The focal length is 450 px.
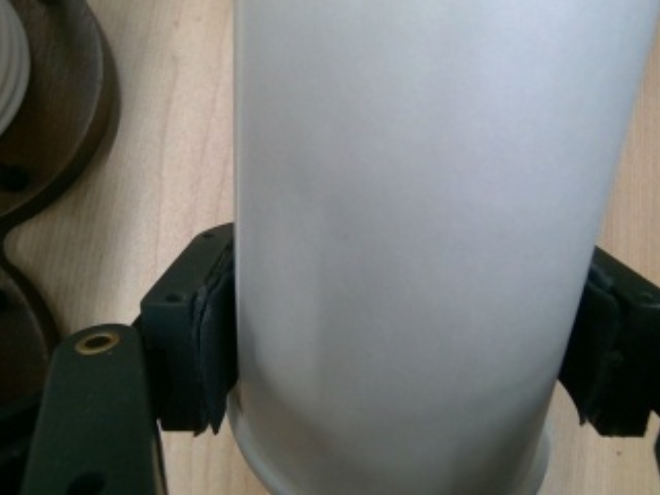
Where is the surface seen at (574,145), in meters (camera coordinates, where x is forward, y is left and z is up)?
(0.052, -0.029, 0.012)

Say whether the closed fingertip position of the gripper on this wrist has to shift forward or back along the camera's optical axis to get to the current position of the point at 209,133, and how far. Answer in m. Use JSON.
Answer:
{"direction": "forward", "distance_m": 0.047}

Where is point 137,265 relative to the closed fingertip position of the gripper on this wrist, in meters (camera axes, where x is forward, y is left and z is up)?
(0.037, 0.076, 0.001)

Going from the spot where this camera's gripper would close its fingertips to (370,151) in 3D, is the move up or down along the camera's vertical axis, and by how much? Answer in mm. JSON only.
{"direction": "up", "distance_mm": 18}

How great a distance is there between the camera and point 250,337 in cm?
7.5

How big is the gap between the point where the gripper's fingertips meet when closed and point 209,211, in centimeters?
7.1

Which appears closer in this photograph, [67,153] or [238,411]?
[238,411]

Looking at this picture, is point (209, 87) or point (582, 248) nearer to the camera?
point (582, 248)

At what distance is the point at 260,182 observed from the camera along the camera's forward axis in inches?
2.47

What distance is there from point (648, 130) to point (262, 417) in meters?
0.189

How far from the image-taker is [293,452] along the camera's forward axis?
7.6 cm

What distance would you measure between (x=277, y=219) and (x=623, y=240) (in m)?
0.161

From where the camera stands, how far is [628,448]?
15.5cm

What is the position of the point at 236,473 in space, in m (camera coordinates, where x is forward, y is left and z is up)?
(0.142, 0.030, -0.072)

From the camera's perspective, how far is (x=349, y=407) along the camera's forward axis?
66 millimetres

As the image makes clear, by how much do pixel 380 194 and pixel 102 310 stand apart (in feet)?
0.410

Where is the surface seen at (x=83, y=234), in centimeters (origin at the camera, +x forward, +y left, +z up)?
(14.9, 8.2, 0.4)

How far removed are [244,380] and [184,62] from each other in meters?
0.127

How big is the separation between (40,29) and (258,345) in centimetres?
14.2

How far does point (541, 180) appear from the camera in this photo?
0.172 ft

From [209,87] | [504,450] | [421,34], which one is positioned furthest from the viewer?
[209,87]

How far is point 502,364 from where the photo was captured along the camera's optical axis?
61mm

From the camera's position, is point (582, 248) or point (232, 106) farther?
point (232, 106)

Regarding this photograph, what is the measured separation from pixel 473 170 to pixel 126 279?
130mm

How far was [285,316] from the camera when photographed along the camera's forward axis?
6.6 centimetres

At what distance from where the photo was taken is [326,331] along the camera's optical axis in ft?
0.204

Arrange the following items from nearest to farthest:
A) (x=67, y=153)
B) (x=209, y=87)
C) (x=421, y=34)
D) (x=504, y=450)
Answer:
(x=421, y=34) < (x=504, y=450) < (x=67, y=153) < (x=209, y=87)
